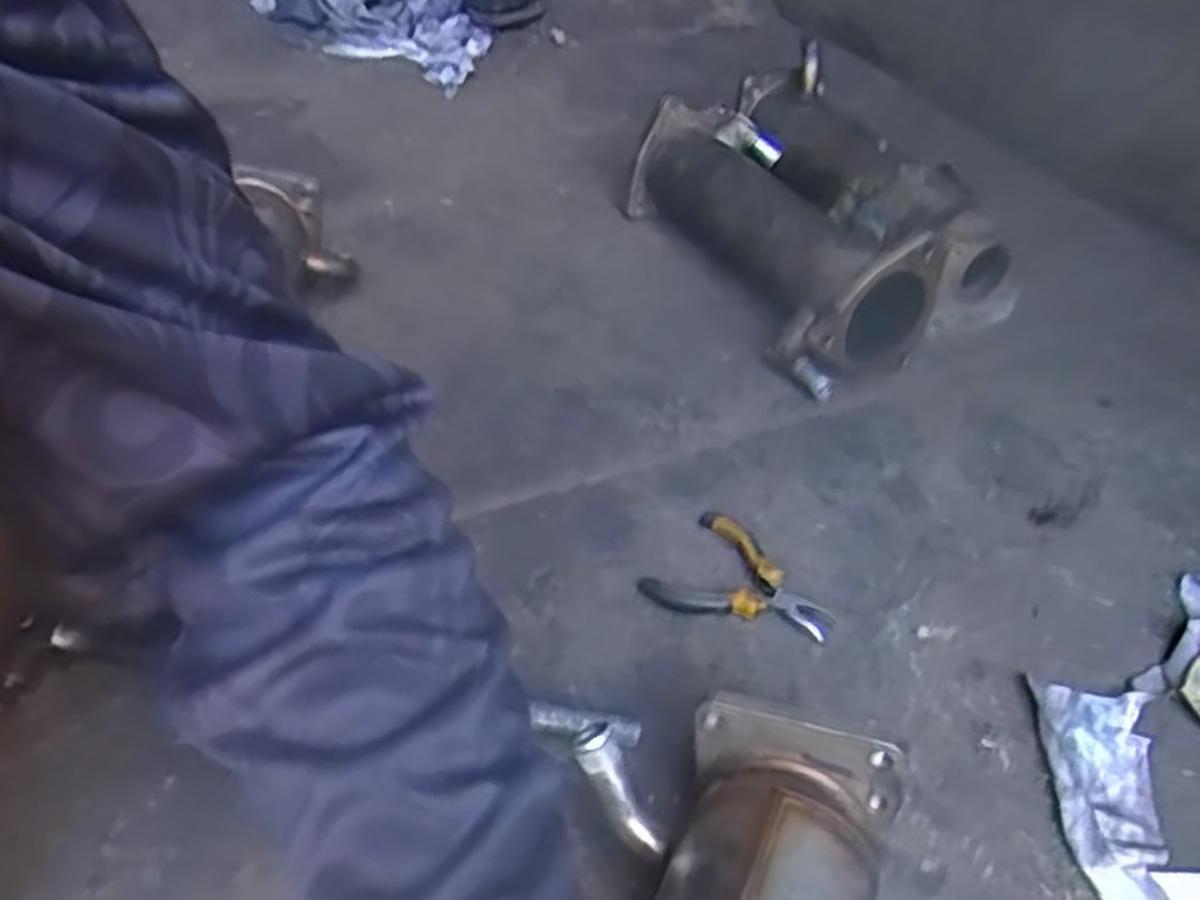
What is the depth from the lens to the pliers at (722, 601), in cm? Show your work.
Opposite edges: (699, 519), (825, 641)
Physical size parallel to the image plane ≈ 11.1 cm
Apparent size = √((825 − 699)² + (641 − 519)²) = 175 px
Focal length ≈ 970 px
Distance = focal length × physical size / apparent size = 970 × 11.1 / 175 = 61.5 cm
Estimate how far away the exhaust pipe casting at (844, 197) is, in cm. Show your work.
Opposite edges: (664, 96), (916, 347)
Physical size parallel to the image plane ≈ 32.7 cm
Apparent size = √((916 − 664)² + (347 − 96)²) = 356 px
Distance = focal length × physical size / apparent size = 970 × 32.7 / 356 = 89.1 cm
